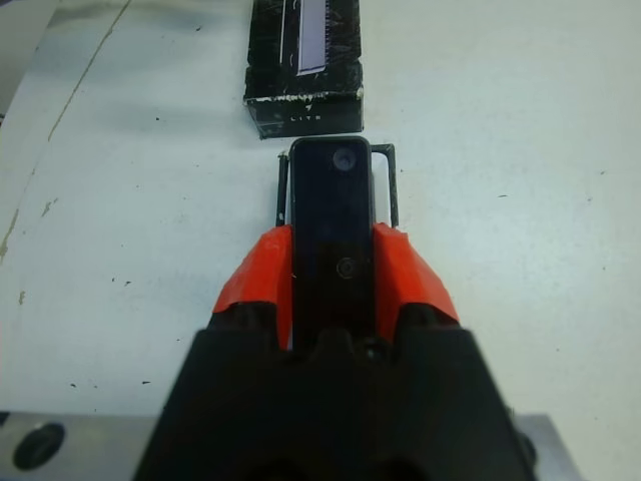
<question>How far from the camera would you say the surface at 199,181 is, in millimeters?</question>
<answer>It's 153 mm away.</answer>
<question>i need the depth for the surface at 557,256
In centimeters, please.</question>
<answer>About 12.4 cm from the camera.</answer>
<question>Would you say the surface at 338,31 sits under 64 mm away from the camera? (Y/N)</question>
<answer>N.</answer>
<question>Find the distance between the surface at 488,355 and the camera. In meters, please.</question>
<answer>The camera is 0.119 m from the surface at 488,355.</answer>
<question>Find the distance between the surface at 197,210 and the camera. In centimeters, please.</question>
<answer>Looks like 14.9 cm.</answer>
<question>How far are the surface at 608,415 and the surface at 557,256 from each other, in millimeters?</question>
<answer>I'd say 63 mm.</answer>
